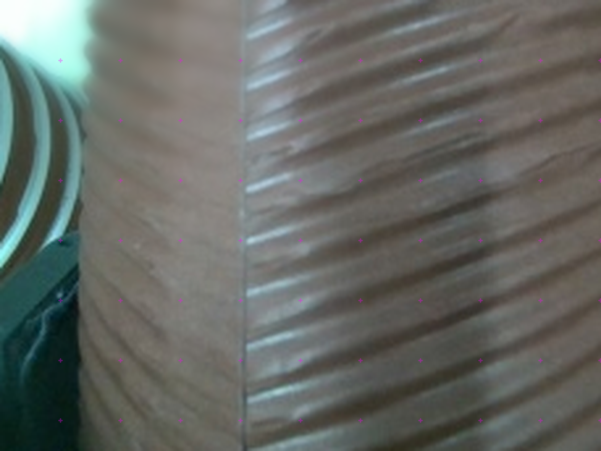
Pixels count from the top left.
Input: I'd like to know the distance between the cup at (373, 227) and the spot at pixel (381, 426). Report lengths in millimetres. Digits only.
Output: 18
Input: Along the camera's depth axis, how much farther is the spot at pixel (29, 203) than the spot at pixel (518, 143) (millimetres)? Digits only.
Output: 95
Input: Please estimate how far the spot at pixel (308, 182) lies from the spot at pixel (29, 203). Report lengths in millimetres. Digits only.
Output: 120
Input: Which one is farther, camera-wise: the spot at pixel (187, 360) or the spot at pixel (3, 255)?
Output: spot at pixel (3, 255)
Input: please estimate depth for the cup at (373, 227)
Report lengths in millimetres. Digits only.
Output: 51
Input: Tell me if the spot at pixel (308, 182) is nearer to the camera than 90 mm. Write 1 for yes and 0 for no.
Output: 1
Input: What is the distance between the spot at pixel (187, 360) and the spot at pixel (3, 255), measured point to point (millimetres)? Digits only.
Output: 114
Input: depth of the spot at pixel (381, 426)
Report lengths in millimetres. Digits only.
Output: 51
